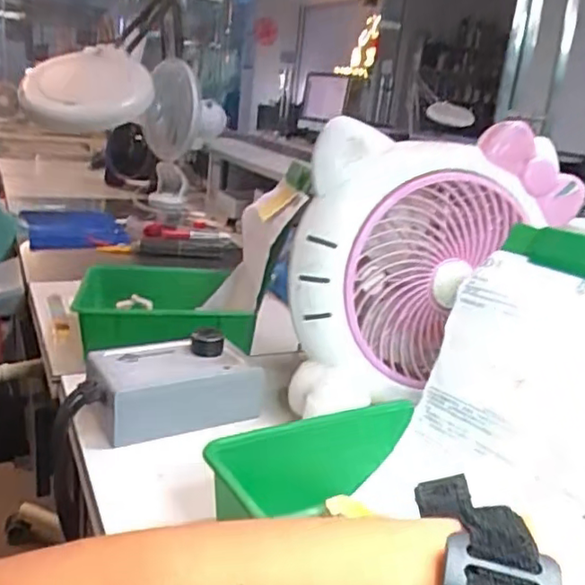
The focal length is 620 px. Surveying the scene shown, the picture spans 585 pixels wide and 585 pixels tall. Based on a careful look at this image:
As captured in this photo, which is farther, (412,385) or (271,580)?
(412,385)

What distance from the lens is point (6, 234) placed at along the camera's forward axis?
1.022 m

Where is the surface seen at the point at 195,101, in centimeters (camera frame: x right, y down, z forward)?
(-21.2, -41.5, 134.9)

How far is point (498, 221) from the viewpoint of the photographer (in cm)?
53.7

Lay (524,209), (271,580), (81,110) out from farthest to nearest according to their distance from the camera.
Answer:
(81,110)
(524,209)
(271,580)

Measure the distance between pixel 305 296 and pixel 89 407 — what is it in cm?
19.4

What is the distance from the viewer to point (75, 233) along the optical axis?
1.075 metres

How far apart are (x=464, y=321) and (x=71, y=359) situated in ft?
1.264

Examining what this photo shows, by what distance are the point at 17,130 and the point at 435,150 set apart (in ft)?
7.326

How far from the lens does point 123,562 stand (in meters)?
0.223

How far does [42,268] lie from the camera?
98.2 cm

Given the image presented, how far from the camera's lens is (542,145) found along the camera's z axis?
0.550 m

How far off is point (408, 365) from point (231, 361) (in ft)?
0.531

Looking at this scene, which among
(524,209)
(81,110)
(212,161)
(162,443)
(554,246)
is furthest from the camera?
(212,161)

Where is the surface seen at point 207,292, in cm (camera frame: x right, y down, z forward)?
(-9.9, 0.1, 72.4)

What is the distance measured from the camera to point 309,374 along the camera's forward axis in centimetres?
51.2

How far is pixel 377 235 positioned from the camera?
489mm

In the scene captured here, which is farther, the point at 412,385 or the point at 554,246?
the point at 412,385

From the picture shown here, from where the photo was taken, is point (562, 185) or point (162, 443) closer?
point (162, 443)

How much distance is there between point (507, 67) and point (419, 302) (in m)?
0.260

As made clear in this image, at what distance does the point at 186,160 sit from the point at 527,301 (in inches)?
49.91

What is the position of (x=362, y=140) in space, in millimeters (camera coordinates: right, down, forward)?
(56, -123, 500)

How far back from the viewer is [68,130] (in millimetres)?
2155
